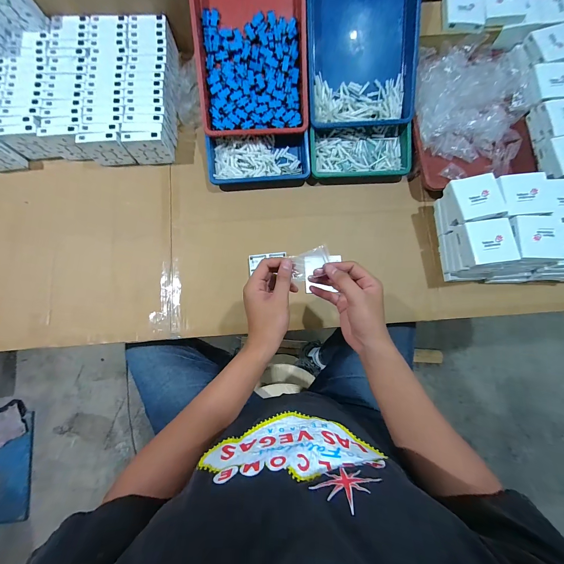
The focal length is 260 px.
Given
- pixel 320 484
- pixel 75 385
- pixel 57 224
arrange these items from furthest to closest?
1. pixel 75 385
2. pixel 57 224
3. pixel 320 484

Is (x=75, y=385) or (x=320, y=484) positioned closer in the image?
(x=320, y=484)

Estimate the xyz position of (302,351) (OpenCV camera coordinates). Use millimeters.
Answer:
(95, 318, 1217)

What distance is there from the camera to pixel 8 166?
61.5 centimetres

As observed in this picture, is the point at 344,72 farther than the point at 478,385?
No

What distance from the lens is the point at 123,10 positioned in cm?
58.7

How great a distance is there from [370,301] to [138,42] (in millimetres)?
755

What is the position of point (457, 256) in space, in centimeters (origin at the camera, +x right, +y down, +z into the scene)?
(35.7, -5.2, 53.8)

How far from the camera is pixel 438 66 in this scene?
23.13 inches

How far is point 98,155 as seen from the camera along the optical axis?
1.977 feet

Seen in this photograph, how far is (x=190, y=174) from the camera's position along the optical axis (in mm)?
648

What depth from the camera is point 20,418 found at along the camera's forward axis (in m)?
1.210

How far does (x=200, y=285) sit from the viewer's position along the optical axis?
61.8 cm

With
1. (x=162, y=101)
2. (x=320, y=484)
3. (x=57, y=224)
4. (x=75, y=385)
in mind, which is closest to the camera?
(x=320, y=484)

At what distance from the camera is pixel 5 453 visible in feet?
3.941

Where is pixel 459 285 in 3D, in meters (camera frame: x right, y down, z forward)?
(0.399, 0.008, 0.595)

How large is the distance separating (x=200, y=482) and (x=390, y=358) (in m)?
0.278

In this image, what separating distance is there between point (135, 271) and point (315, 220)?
44.0 cm

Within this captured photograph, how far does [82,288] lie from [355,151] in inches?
28.41

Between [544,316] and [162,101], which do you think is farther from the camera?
[544,316]

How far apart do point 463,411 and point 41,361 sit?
2100 millimetres

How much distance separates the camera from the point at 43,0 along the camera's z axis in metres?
0.584

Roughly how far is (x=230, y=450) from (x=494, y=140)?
0.831m
